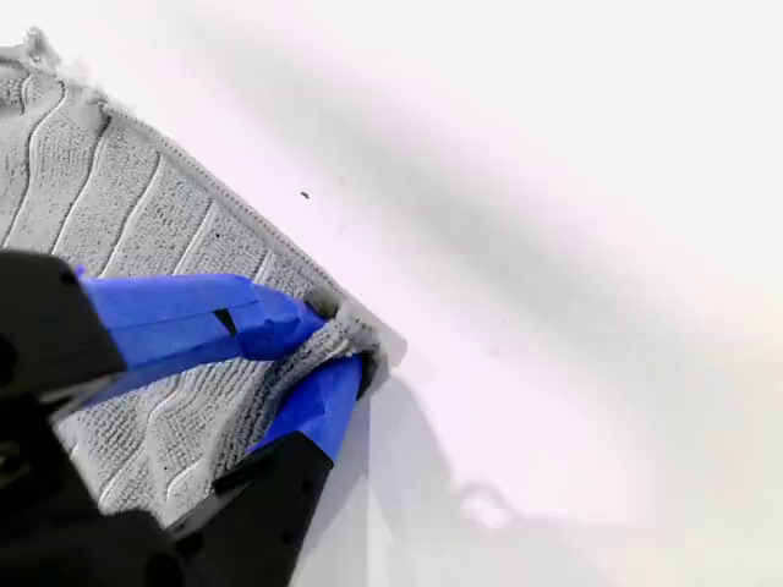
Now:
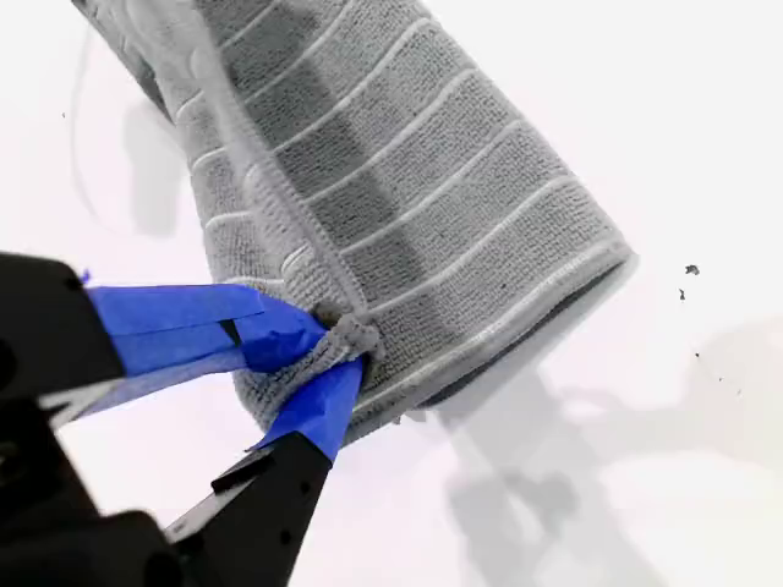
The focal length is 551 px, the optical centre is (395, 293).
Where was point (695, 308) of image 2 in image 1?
out of view
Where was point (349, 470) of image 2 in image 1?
out of view
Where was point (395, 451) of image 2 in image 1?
out of view
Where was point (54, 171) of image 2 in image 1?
out of view
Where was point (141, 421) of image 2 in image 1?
out of view
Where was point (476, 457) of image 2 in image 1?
out of view
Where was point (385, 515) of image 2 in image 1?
out of view
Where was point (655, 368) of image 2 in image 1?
out of view
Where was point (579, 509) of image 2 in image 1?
out of view
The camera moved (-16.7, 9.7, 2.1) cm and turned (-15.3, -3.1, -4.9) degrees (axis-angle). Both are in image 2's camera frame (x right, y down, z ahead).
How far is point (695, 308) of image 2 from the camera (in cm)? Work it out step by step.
Same point in image 1: out of view, so can't triangulate
Depth by eye ≈ 19.3 cm
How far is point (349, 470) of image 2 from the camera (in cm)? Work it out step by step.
Same point in image 1: out of view, so can't triangulate
Depth by eye ≈ 28.1 cm
